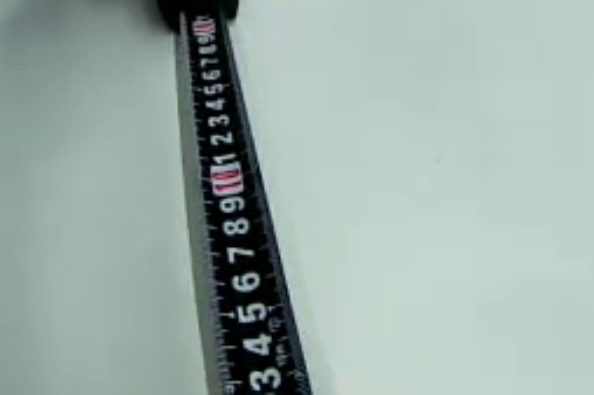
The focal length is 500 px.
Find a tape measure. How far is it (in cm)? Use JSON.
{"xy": [249, 330], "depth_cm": 13.1}
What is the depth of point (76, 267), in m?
0.163
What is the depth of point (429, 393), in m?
0.131
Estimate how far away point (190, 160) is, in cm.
18.1
